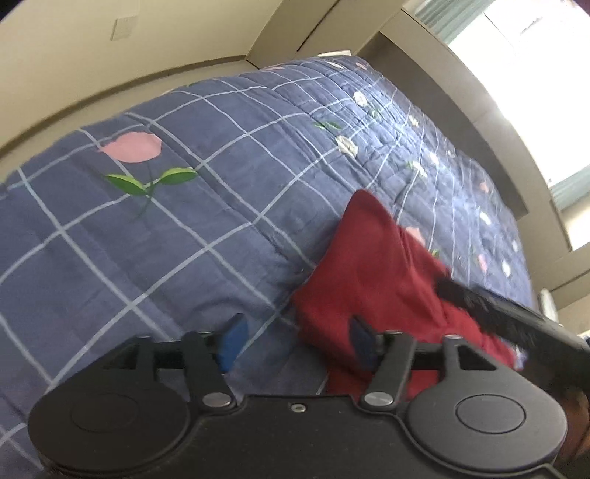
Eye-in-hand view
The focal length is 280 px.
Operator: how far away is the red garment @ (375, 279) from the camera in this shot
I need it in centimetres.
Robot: 23.4 cm
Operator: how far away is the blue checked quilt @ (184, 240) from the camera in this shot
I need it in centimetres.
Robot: 17.9 cm
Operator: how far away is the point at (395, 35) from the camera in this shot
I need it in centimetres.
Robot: 102.8 cm
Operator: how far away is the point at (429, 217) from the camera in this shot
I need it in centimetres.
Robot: 42.9 cm
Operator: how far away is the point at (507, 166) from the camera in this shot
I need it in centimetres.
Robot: 118.4 cm
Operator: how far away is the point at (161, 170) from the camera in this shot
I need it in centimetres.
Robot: 19.2 cm
